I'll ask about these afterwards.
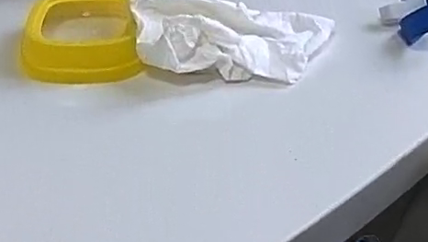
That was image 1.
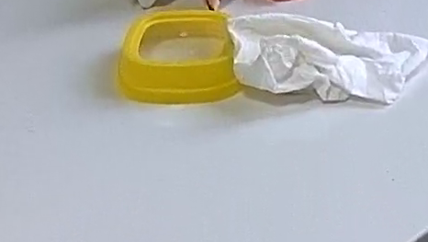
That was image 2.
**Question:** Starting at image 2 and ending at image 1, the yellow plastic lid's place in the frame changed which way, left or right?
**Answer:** left

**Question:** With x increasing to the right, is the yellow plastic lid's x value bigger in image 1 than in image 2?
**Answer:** no

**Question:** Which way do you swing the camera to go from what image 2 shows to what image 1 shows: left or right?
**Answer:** right

